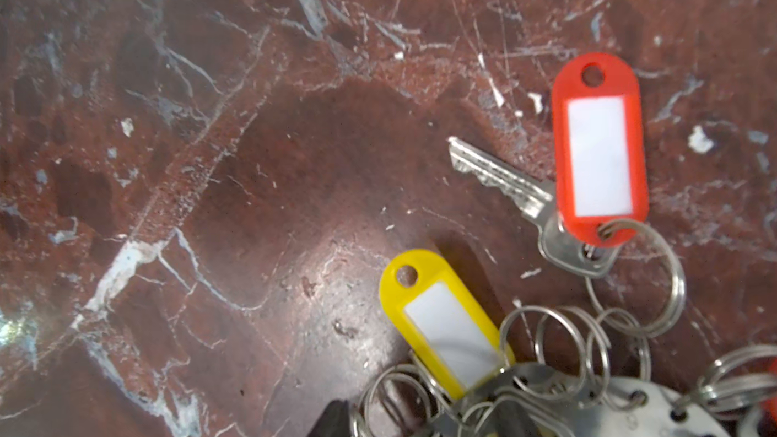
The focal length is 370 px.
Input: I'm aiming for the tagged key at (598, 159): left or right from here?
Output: Right for the tagged key at (598, 159).
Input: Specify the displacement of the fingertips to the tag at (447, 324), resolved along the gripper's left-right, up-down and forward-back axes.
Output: I'd say 0.9cm right, 1.3cm up and 1.7cm forward.
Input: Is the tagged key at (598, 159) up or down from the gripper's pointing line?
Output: Move the gripper up.
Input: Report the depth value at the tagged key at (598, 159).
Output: Roughly 9.8cm from the viewpoint.
